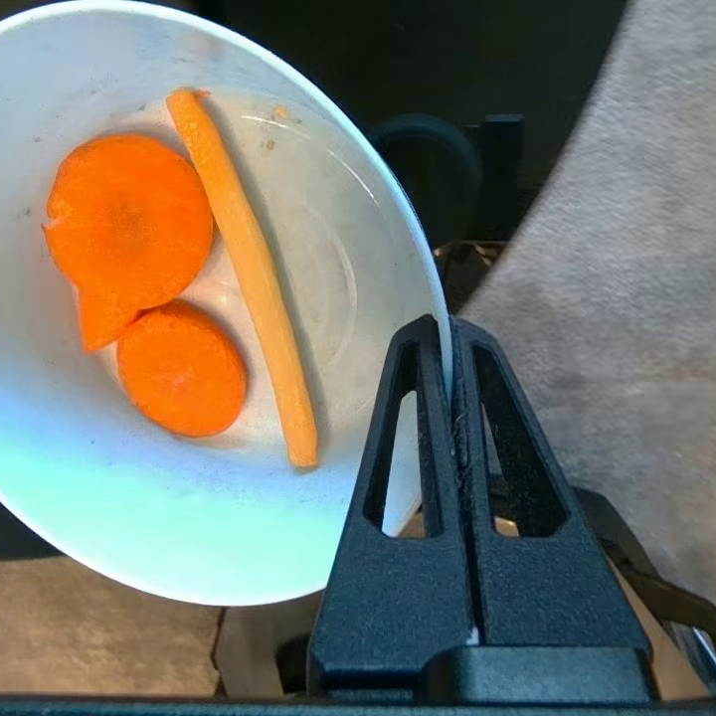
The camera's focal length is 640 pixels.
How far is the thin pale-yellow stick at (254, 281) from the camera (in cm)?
15.4
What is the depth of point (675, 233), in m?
0.710
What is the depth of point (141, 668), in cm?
104.3
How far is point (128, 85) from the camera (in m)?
0.138
